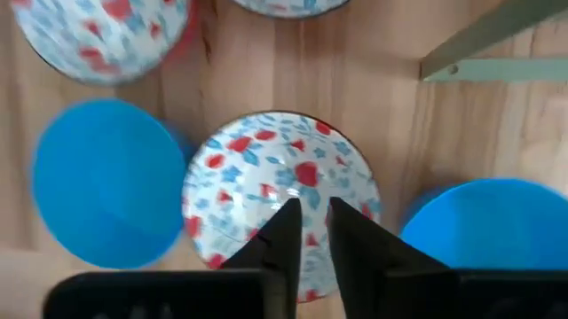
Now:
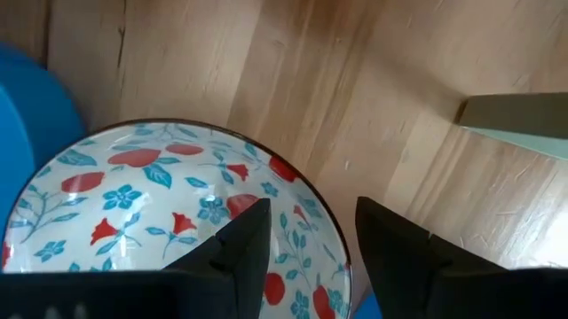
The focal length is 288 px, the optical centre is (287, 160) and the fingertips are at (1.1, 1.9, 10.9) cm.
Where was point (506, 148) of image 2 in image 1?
[466, 84]
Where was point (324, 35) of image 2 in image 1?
[316, 52]
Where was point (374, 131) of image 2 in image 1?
[366, 101]
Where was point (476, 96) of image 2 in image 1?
[426, 55]
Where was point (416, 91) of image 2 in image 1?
[386, 66]
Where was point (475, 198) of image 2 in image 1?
[457, 127]
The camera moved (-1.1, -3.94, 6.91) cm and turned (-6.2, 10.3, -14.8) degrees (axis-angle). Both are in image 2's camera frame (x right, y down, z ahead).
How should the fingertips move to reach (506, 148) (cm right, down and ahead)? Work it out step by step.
Match in image 1: (466, 84)
Lens distortion: small
With the camera's turn undone = (466, 84) rotated by (6.2, -10.3, 14.8) degrees = (420, 98)
Disparity in x = 420 - 506 = -86 px
Pixels from centre = 420 - 287 = 133 px
Depth = (focal length · move right - pixels from centre · move ahead) / disparity = (288 · (-1.1) - 133 · 6.91) / (-86) = (-316.8 - 919.03) / (-86) = -1235.83 / (-86) = 14.4 cm
Right of the camera ≈ 11.1 cm
Down from the camera ≈ -0.6 cm
From the fingertips = (right, down, depth) - fingertips = (11.1, -0.6, 14.4) - (1.1, 1.9, 10.9) = (10.0, -2.5, 3.5) cm
If I closed now, would that point be between the fingertips? no
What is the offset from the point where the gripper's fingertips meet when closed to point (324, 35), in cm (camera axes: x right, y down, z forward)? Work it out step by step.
Match in image 1: (316, 52)
Lens distortion: small
With the camera's turn undone = (316, 52) rotated by (6.2, -10.3, 14.8) degrees = (296, 21)
Disparity in x = 296 - 324 = -28 px
Pixels from centre = 296 - 287 = 9 px
Depth = (focal length · move right - pixels from centre · move ahead) / disparity = (288 · (-1.1) - 9 · 6.91) / (-28) = (-316.8 - 62.19) / (-28) = -378.99 / (-28) = 13.5 cm
Right of the camera = (x - centre x) · depth / focal length = (324 - 287) · 13.5 / 288 = 1.7 cm
Down from the camera = (y - centre y) · depth / focal length = (35 - 160) · 13.5 / 288 = -5.9 cm
From the fingertips = (right, down, depth) - fingertips = (1.7, -5.9, 13.5) - (1.1, 1.9, 10.9) = (0.6, -7.8, 2.6) cm
If I closed now, would that point be between the fingertips? no
